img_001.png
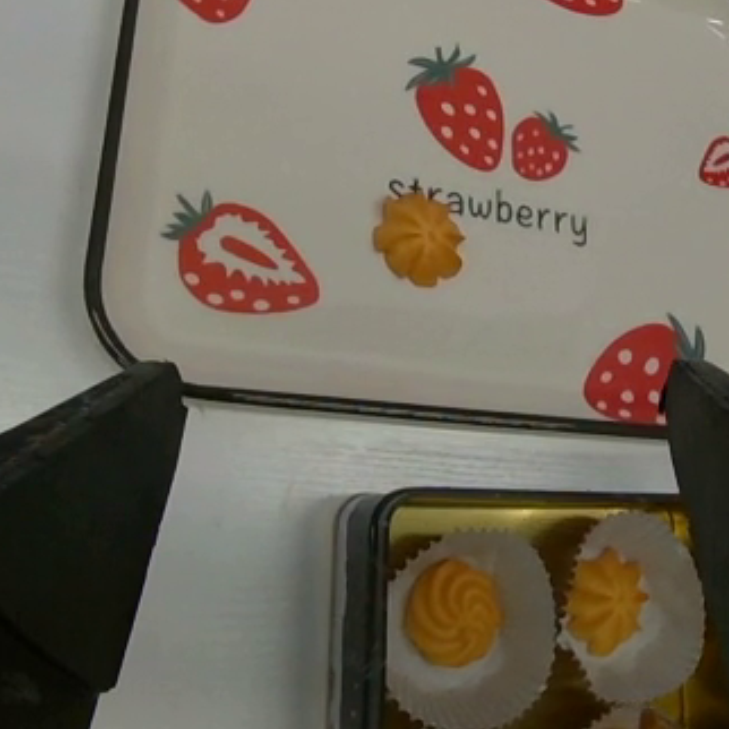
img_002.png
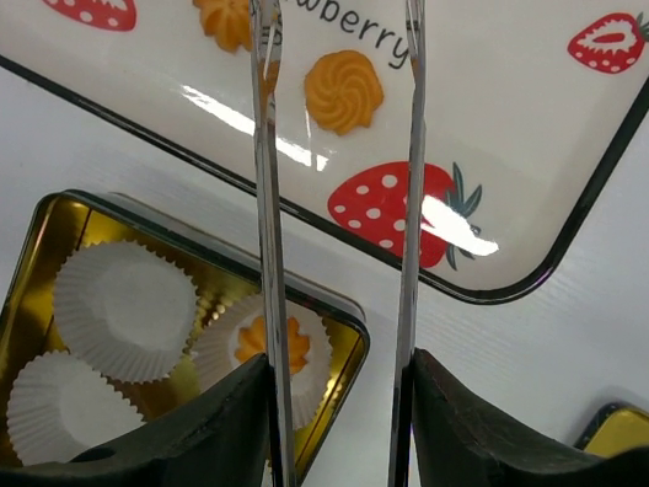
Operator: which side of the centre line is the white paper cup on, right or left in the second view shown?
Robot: left
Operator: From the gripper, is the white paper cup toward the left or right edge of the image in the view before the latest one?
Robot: right
